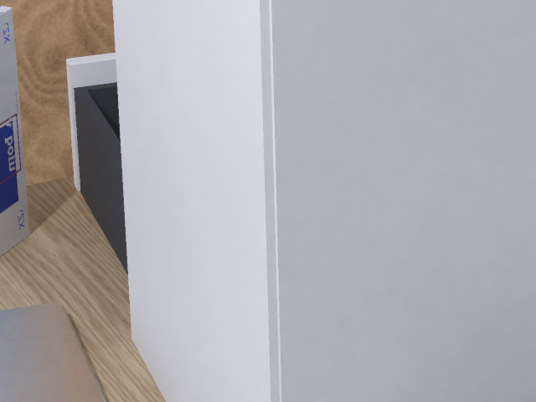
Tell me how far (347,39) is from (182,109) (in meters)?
0.186

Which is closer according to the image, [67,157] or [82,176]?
[82,176]

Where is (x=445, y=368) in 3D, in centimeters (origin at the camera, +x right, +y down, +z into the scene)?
(9.1, 8.6, 112.8)

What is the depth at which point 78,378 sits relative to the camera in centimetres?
136.5

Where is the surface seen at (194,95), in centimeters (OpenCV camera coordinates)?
(-3.9, -5.6, 117.2)

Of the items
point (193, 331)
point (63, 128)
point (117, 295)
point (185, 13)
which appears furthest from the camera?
point (63, 128)

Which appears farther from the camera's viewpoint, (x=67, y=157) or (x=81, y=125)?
(x=67, y=157)

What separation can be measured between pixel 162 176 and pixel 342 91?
0.252 m

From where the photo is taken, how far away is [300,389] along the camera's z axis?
1107 millimetres

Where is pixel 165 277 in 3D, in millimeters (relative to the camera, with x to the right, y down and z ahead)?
(-61, 46, 1309)

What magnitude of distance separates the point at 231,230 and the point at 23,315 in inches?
13.64

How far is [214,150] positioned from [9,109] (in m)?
0.420

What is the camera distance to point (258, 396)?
1.132m

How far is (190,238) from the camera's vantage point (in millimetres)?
1230

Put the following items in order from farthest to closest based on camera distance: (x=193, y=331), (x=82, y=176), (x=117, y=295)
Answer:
(x=82, y=176) > (x=117, y=295) > (x=193, y=331)

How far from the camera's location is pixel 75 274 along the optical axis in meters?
1.528

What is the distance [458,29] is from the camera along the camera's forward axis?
1.054 m

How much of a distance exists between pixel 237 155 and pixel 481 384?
17.7cm

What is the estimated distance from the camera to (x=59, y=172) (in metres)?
1.841

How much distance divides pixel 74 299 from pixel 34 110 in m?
0.353

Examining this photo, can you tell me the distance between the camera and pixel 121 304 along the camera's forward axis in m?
1.483

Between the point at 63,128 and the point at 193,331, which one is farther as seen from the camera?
the point at 63,128

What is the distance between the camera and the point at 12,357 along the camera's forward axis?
1.393 m
